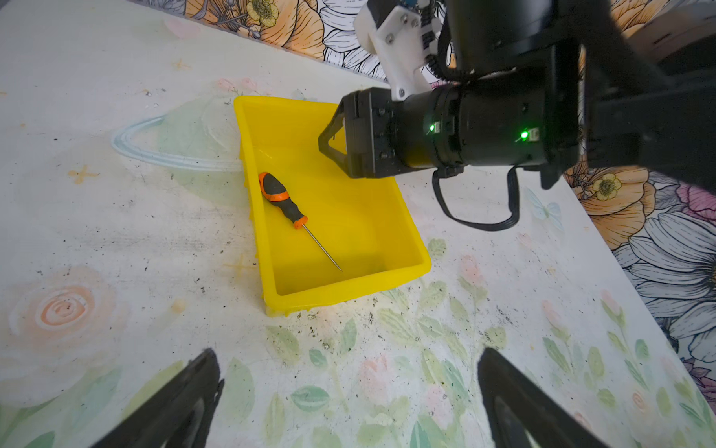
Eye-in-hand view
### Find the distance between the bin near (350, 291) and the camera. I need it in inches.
9.6 in

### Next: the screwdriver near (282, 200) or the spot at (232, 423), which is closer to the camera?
the spot at (232, 423)

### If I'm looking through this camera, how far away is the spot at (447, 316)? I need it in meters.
0.363 m

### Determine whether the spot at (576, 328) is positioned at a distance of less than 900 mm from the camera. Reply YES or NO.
YES

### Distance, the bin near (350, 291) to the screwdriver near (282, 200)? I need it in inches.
5.9 in

